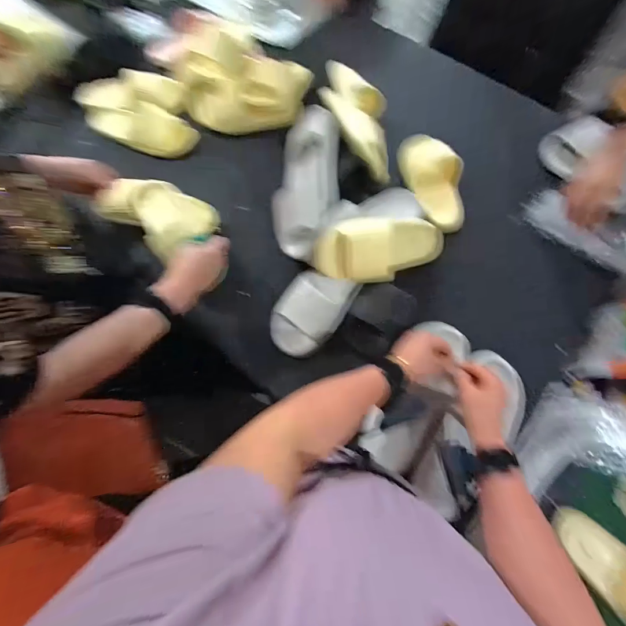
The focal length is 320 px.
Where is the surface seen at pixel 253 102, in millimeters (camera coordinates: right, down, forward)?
(-135, -480, 739)

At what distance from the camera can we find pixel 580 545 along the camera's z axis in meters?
0.57

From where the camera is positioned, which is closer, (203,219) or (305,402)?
(305,402)

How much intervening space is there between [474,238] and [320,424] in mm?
786

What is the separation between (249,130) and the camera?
2.533 ft

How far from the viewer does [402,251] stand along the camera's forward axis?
0.59 metres

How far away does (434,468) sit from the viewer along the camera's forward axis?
519mm

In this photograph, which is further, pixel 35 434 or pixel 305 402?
pixel 35 434

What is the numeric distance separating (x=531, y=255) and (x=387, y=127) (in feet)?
2.03

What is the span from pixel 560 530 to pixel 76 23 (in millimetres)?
1821

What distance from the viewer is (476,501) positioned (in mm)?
423

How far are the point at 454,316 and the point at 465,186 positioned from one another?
1.261 ft

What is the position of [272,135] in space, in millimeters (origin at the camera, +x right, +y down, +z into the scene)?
(-95, -422, 769)

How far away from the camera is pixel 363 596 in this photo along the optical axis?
189 millimetres

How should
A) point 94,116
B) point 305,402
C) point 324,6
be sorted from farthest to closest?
point 324,6 → point 94,116 → point 305,402

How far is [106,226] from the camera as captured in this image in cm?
62.3

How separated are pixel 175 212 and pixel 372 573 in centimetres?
63.4

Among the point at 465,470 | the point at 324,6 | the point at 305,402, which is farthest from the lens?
the point at 324,6

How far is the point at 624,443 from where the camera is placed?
628 mm

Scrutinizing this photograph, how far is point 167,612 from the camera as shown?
0.15 meters

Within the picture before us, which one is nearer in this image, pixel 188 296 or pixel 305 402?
pixel 305 402

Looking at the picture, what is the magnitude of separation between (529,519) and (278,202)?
0.64 meters

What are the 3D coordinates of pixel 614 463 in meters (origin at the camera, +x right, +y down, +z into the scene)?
(0.594, 0.295, 0.623)
